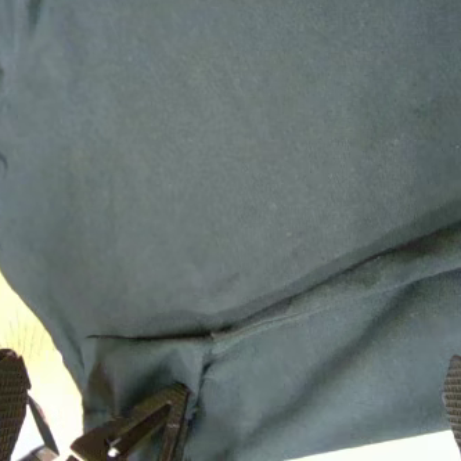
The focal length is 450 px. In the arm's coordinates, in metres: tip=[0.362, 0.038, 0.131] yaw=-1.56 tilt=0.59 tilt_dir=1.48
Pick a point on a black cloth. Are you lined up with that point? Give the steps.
Black cloth: pixel (320, 168)
Where the gripper would land: (408, 193)
Offset right in the image: about -0.044 m
Offset up in the image: about 0.004 m
Image right, in the arm's axes = (cos(yaw), sin(yaw)) = (cos(-1.56), sin(-1.56)) = (0.011, -1.000)
Image up, in the arm's axes = (-sin(yaw), cos(yaw)) = (1.000, 0.011)
Move = offset right * image right + offset up * image up = -0.044 * (0.011, -1.000) + 0.004 * (1.000, 0.011) = (0.004, 0.044) m
New position = tip + move = (0.362, 0.038) + (0.004, 0.044) = (0.366, 0.082) m
Length of the move = sqrt(0.004^2 + 0.044^2) = 0.044 m
Lined up (within 0.02 m)? 0.044 >= 0.02, so no
